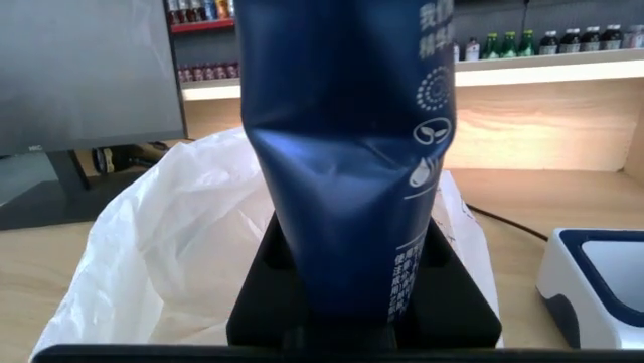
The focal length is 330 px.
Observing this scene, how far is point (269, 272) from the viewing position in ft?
0.254

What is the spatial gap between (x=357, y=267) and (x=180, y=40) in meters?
2.178

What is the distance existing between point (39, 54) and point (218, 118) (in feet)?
0.940

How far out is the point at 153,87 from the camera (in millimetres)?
521

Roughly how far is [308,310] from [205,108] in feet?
2.015

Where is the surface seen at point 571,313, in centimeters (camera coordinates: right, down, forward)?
(19.6, 10.4, 25.8)

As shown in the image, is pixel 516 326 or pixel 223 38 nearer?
pixel 516 326

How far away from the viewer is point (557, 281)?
278 millimetres

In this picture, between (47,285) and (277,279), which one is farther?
(47,285)

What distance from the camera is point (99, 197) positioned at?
598mm

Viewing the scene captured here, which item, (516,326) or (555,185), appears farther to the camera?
(555,185)

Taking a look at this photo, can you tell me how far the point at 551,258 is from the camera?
292 mm

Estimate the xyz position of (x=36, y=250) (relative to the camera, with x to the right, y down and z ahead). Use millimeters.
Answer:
(-409, 101, 472)

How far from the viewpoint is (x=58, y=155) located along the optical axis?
571 mm

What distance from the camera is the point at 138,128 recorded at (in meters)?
0.532

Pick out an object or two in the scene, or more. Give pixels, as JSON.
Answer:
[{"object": "bag", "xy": [172, 251]}]

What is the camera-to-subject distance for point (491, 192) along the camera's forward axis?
1.677 feet
